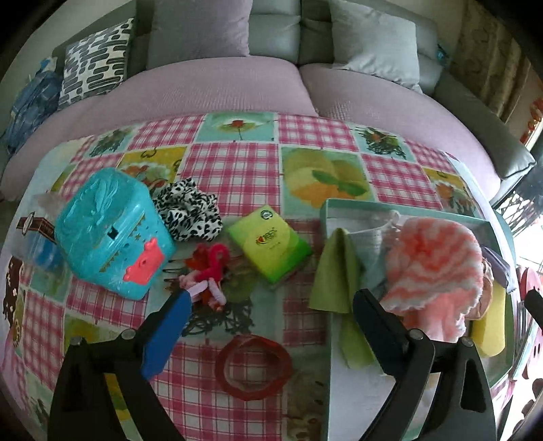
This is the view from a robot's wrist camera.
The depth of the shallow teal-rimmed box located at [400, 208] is 190 millimetres.
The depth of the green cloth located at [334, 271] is 146 millimetres.
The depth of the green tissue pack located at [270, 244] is 169 millimetres.
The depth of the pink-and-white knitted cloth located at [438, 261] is 110 millimetres.
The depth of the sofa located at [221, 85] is 386 millimetres.
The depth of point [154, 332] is 68 millimetres.
